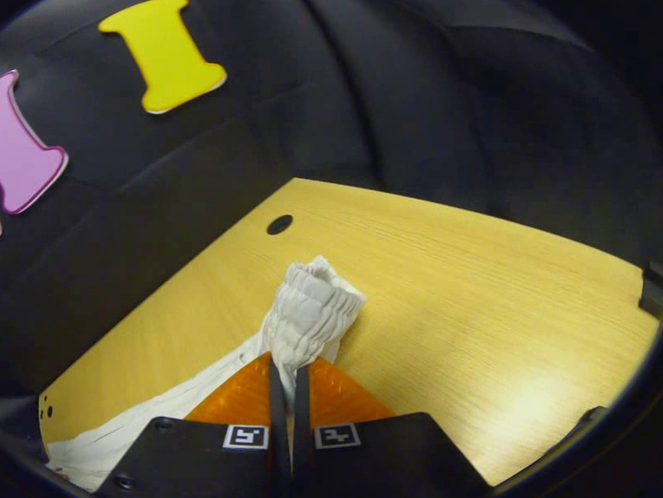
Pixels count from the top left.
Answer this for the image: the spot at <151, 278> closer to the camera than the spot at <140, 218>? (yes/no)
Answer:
no
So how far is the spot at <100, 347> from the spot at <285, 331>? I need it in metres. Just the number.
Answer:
0.570
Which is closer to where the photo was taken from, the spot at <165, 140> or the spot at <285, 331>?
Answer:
spot at <285, 331>
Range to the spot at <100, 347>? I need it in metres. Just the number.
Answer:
0.375
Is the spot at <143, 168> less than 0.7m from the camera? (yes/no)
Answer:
yes
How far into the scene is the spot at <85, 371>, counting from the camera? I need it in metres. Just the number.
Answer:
0.321
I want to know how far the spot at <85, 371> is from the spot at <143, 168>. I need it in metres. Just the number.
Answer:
0.522
